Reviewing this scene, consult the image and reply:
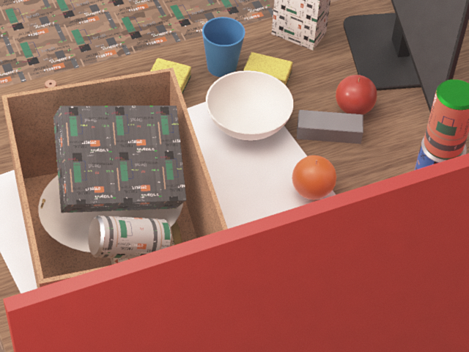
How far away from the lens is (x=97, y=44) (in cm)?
324.5

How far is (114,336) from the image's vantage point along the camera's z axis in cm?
148.6

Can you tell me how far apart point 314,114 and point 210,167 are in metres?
0.232

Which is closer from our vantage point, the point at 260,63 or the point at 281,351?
the point at 281,351

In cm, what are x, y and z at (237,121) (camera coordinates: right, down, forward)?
(0.5, -10.7, 219.9)

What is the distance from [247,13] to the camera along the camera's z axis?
3.357 metres

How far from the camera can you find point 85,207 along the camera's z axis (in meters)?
1.836

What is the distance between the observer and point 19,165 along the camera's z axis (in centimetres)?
182.2

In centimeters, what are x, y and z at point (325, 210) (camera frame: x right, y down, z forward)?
(11.8, 4.4, 147.0)

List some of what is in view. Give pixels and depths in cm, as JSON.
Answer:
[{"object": "cup", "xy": [223, 45], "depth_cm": 229.8}, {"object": "bowl", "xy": [249, 105], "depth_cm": 222.7}]

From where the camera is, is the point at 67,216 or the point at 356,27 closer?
the point at 67,216

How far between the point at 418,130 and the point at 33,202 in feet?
2.488

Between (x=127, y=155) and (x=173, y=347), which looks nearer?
(x=173, y=347)

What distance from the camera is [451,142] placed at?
5.874 feet

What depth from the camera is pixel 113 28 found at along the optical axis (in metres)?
3.292

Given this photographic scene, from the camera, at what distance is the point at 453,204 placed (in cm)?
159.1

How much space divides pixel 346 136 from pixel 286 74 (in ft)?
0.630

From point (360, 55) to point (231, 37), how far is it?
274 millimetres
